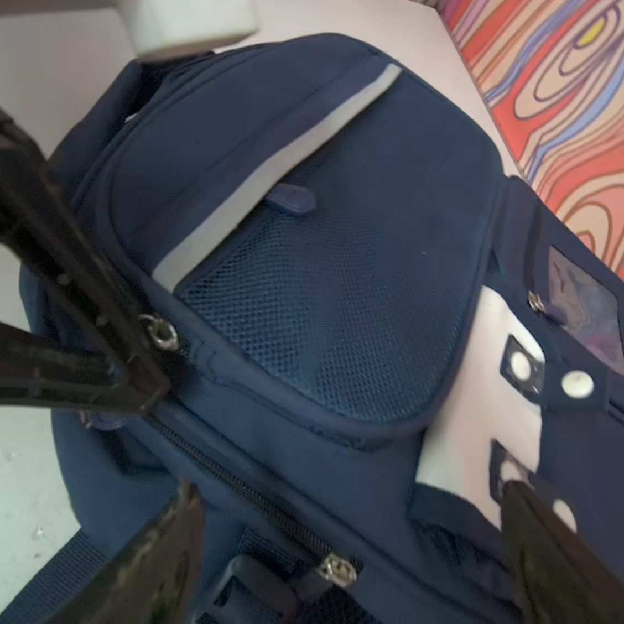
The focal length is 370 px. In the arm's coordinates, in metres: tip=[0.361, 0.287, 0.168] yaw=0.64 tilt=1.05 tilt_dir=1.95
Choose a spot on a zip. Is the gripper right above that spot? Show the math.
Zip: at (235, 483)
Where the gripper would land: (307, 510)
Gap right in the image: about -0.026 m
Gap up in the image: about 0.007 m
Image right, in the arm's axes = (cos(yaw), sin(yaw)) = (cos(0.64), sin(0.64)) = (0.802, 0.597)
Image up, in the arm's axes = (-sin(yaw), cos(yaw)) = (-0.597, 0.802)
Move = gap right * image right + gap up * image up = -0.026 * (0.802, 0.597) + 0.007 * (-0.597, 0.802) = (-0.025, -0.010) m
Target = tip + move = (0.361, 0.287) + (-0.025, -0.010) = (0.336, 0.277) m
Distance to move = sqrt((-0.025)^2 + (-0.010)^2) = 0.027 m
Lined up (within 0.02 m)? 0.027 >= 0.02, so no
